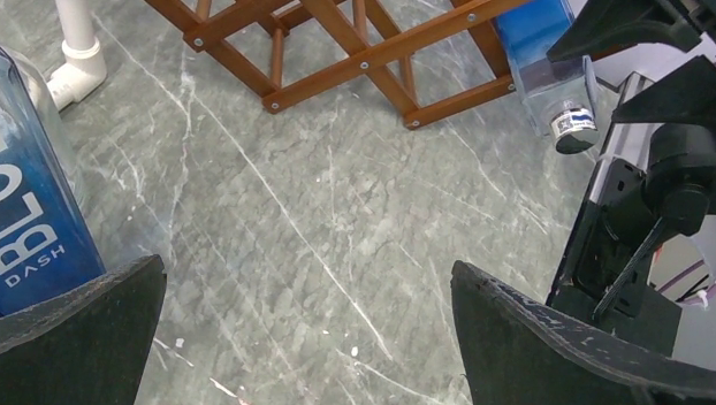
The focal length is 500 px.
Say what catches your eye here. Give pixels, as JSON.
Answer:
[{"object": "rack", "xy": [335, 2]}]

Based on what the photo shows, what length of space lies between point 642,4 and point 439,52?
1.057 feet

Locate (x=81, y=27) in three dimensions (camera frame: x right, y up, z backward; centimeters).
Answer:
(-24.5, 15.6, -42.5)

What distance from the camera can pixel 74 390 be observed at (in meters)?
0.093

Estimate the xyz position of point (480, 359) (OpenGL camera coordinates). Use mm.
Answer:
(30, -38, -122)

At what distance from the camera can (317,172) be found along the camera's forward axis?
1.645ft

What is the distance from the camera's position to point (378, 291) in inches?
17.73

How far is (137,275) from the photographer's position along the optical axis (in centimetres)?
12.5

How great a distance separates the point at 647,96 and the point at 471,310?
1.266 ft

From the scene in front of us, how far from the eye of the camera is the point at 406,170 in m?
0.532

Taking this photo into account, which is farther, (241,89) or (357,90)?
(357,90)

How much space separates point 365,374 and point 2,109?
1.071 ft

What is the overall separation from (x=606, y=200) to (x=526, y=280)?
14.8 cm

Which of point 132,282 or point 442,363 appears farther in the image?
point 442,363

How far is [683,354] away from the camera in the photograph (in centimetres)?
49.5

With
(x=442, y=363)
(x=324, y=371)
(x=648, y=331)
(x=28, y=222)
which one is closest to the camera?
(x=28, y=222)

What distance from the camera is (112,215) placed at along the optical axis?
1.386 ft

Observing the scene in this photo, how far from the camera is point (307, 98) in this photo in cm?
50.9
